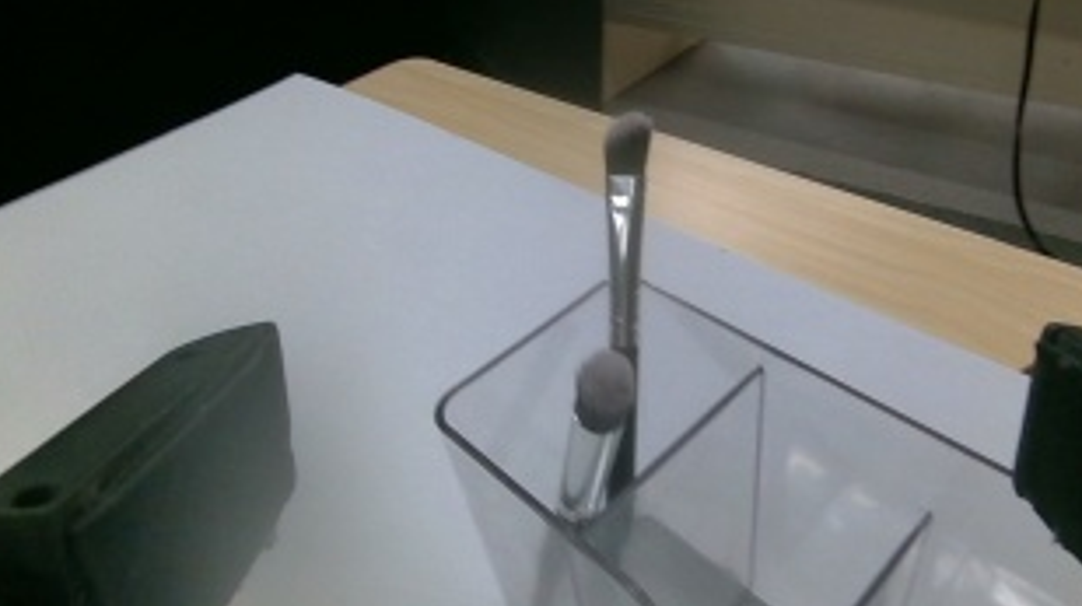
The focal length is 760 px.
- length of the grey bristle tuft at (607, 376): 1.1 centimetres
